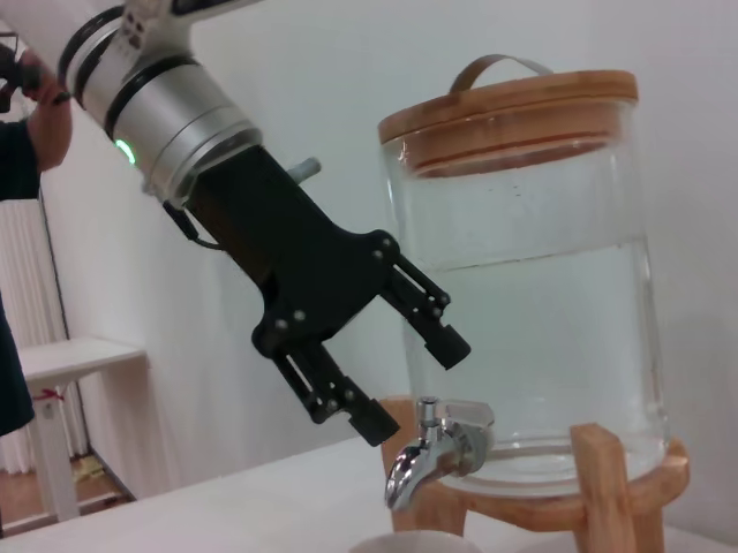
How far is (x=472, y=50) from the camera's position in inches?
26.37

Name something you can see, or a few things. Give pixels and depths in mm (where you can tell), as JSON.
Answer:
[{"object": "chrome faucet", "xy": [438, 456], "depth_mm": 383}, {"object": "glass water jar", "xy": [532, 278]}]

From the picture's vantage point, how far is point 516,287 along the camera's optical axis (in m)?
0.379

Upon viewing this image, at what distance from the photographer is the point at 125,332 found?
2.154 m

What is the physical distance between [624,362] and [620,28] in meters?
0.281

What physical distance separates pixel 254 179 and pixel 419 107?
0.111 m

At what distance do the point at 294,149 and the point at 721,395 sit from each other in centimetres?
67.8

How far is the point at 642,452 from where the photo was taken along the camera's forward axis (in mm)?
386

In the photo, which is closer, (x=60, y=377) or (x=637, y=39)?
(x=637, y=39)

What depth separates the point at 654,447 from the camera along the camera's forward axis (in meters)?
0.393

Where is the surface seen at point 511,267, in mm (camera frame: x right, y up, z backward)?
(73, 7, -379)

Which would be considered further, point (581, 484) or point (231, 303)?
point (231, 303)

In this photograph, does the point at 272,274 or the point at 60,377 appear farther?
the point at 60,377

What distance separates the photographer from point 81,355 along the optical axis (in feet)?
7.216

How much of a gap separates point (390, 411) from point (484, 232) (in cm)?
16.0

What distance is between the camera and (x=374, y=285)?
33.0 centimetres

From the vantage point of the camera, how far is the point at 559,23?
0.577 m

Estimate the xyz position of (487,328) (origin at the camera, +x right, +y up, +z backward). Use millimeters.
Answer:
(61, -27, -386)
